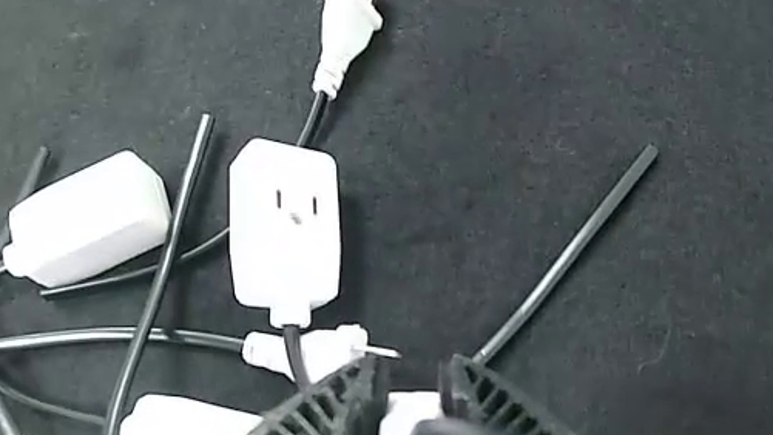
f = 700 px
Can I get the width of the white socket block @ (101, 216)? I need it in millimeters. 33
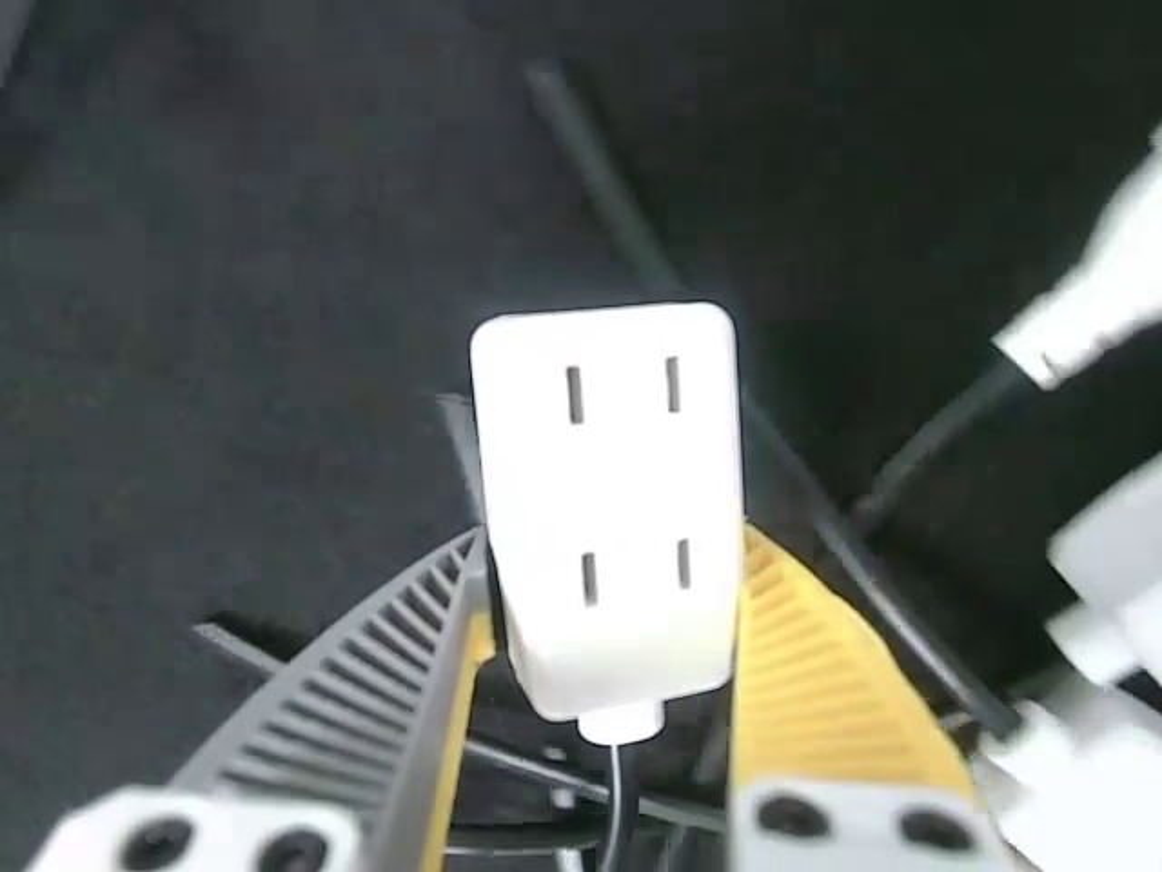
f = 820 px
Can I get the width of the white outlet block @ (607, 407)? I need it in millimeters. 34
